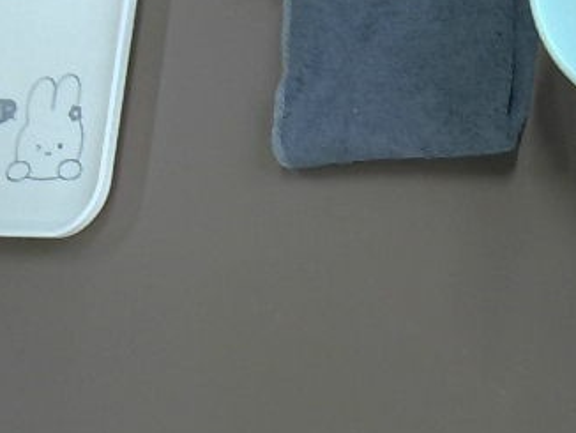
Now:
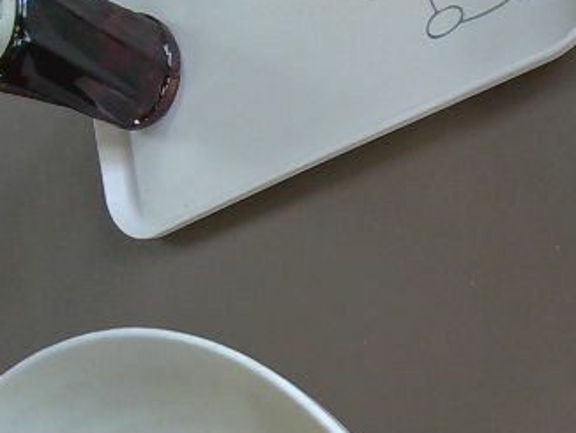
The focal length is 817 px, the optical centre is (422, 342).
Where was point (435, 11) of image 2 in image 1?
[15, 160]
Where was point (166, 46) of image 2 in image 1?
out of view
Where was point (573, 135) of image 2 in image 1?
[57, 295]
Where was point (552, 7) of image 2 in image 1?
[74, 199]
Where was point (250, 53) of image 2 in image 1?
out of view
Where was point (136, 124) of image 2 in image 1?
out of view
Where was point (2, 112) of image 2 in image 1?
out of view
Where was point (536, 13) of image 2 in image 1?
[65, 197]
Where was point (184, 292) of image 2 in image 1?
out of view
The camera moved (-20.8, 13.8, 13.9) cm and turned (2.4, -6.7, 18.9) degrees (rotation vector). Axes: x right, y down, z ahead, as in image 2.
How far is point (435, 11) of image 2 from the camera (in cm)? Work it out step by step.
Same point in image 1: (15, 160)
Lens distortion: small
With the camera's turn undone = (15, 160) rotated by (-2.4, 6.7, -18.9) degrees = (100, 322)
Shift in x = 100 − 435 = -335 px
Pixels from centre = 100 − 422 = -322 px
Depth = (focal length × move right − pixels from centre × move ahead) / shift = (817 × (-20.8) − (-322) × 13.9) / (-335) = (-16993.6 − (-4475.8)) / (-335) = -12517.8 / (-335) = 37.4 cm
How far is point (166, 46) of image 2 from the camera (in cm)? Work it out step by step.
Same point in image 1: out of view, so can't triangulate
Depth ≈ 45.0 cm
